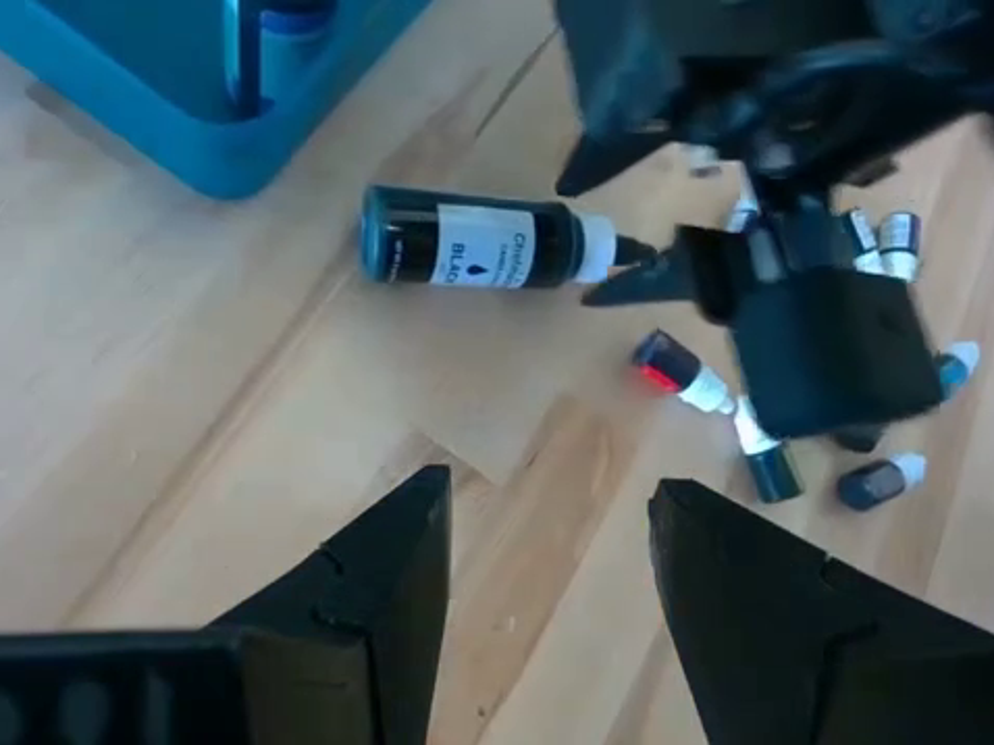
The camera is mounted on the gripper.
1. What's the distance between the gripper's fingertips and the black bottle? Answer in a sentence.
I estimate 14.7 cm.
